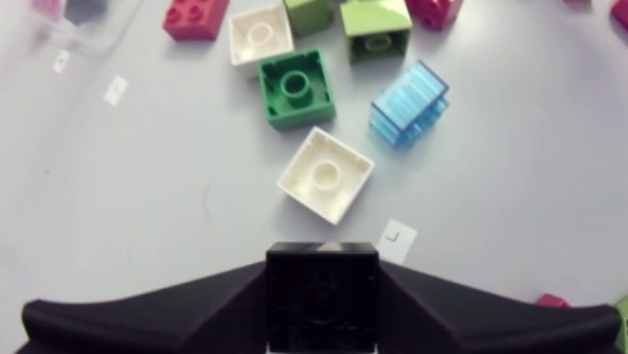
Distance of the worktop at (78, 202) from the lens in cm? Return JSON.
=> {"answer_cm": 19.2}
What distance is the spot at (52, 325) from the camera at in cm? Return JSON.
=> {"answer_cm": 3.7}
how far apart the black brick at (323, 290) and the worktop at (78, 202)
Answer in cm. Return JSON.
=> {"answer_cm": 18.8}
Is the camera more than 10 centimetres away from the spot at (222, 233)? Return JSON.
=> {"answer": true}
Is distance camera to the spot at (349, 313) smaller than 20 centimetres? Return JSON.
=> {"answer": true}
